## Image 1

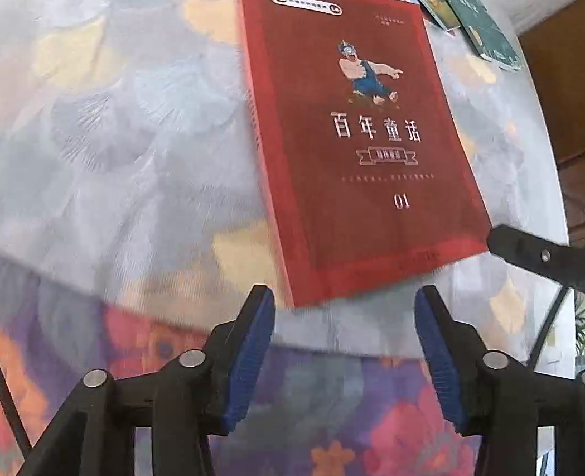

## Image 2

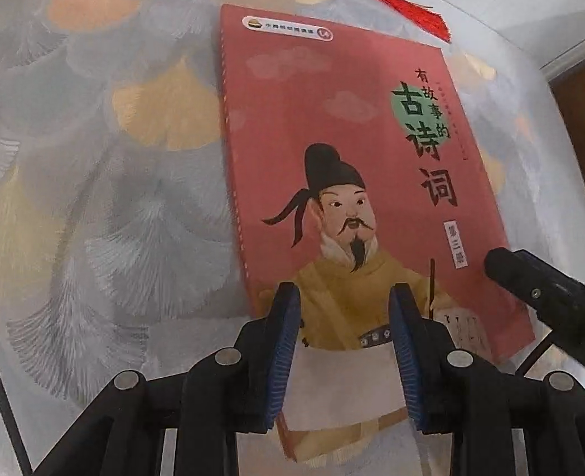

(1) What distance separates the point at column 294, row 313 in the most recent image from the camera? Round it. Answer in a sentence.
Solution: The distance between the lens and the point at column 294, row 313 in the most recent image is 11cm.
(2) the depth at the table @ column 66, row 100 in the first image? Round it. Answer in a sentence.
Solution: From the look of it, the table @ column 66, row 100 in the first image is 12cm from the camera.
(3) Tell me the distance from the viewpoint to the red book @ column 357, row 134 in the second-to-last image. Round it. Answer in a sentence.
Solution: From the lens, the red book @ column 357, row 134 in the second-to-last image is about 19cm away.
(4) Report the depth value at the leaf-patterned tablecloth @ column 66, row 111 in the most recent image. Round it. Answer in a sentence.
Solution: The leaf-patterned tablecloth @ column 66, row 111 in the most recent image has a depth from the camera of 12cm.
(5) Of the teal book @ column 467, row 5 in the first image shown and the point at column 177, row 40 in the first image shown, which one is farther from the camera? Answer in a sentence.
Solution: Out of the point at column 177, row 40 in the first image shown and the teal book @ column 467, row 5 in the first image shown, the one further from the camera is the teal book @ column 467, row 5 in the first image shown.
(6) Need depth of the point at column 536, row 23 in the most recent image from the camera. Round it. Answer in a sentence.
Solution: From the lens, the point at column 536, row 23 in the most recent image is about 30cm away.
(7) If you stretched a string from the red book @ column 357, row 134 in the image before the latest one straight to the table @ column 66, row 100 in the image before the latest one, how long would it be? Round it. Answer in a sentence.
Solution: Taking depth into account, the red book @ column 357, row 134 in the image before the latest one and the table @ column 66, row 100 in the image before the latest one are 16cm apart.
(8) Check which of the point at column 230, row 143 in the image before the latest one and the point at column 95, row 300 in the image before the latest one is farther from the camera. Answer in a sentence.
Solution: Between the point at column 230, row 143 in the image before the latest one and the point at column 95, row 300 in the image before the latest one, the more distant from the lens is the point at column 230, row 143 in the image before the latest one.
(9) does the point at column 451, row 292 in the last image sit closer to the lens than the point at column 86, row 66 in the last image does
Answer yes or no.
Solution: no
